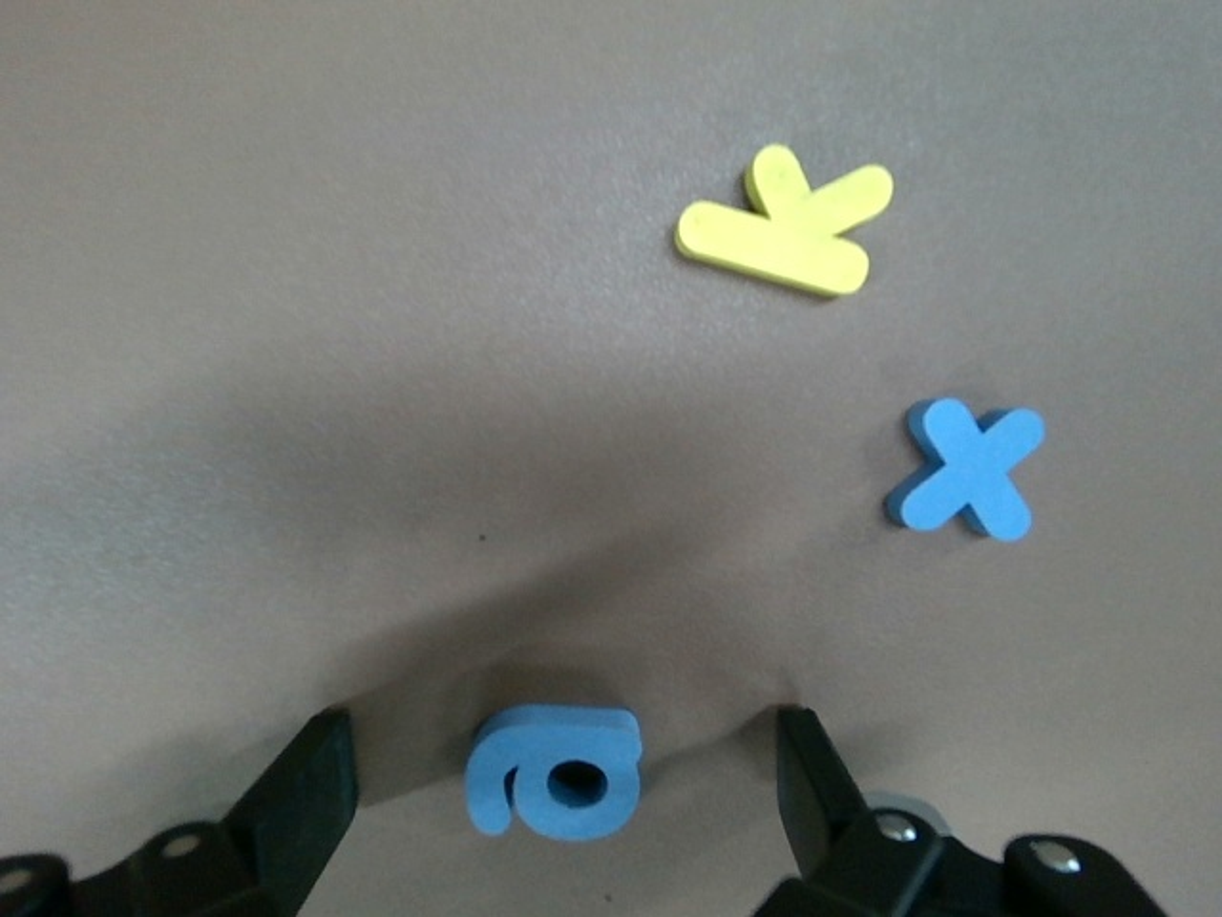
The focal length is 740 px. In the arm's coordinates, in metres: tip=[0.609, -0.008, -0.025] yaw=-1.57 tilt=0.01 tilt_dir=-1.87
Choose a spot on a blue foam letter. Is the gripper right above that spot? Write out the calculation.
Blue foam letter: pixel (554, 772)
Where the gripper would land: (566, 730)
Error right in the image ≈ -0.001 m
Error up in the image ≈ 0.001 m
Image right, in the arm's axes = (cos(yaw), sin(yaw)) = (cos(-1.57), sin(-1.57)) = (0.001, -1.000)
Image up, in the arm's axes = (-sin(yaw), cos(yaw)) = (1.000, 0.001)
Move = error right × image right + error up × image up = -0.001 × (0.001, -1.000) + 0.001 × (1.000, 0.001) = (0.001, 0.001) m
New position = tip + move = (0.609, -0.008) + (0.001, 0.001) = (0.610, -0.007) m
Distance to move = √(0.001² + 0.001²) = 0.001 m
Lined up (within 0.02 m)? 0.001 < 0.02, so yes
